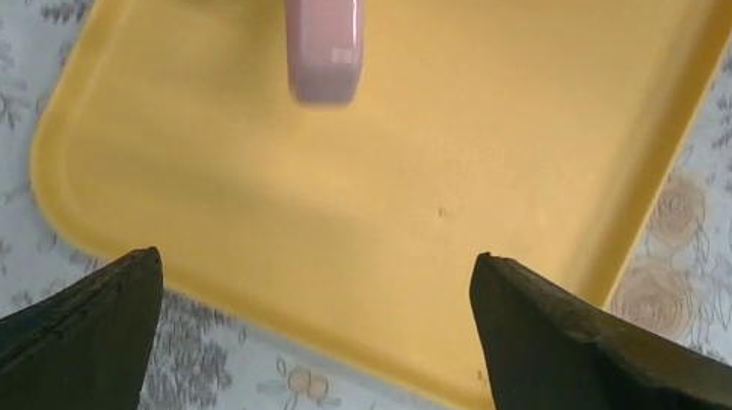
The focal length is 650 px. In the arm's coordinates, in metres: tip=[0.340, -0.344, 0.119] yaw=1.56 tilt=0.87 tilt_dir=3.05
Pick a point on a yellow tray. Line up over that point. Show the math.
Yellow tray: at (551, 18)
Where the gripper would land: (296, 237)
Error right in the image ≈ 0.100 m
Error up in the image ≈ 0.085 m
Image right, in the arm's axes = (cos(yaw), sin(yaw)) = (cos(1.56), sin(1.56)) = (0.011, 1.000)
Image up, in the arm's axes = (-sin(yaw), cos(yaw)) = (-1.000, 0.011)
Move = error right × image right + error up × image up = 0.100 × (0.011, 1.000) + 0.085 × (-1.000, 0.011) = (-0.084, 0.101) m
Goal = tip + move = (0.340, -0.344) + (-0.084, 0.101) = (0.256, -0.243) m
Length of the move = √((-0.084)² + 0.101²) = 0.131 m
Lined up before moving (within 0.02 m)? 0.131 ≥ 0.02, so no
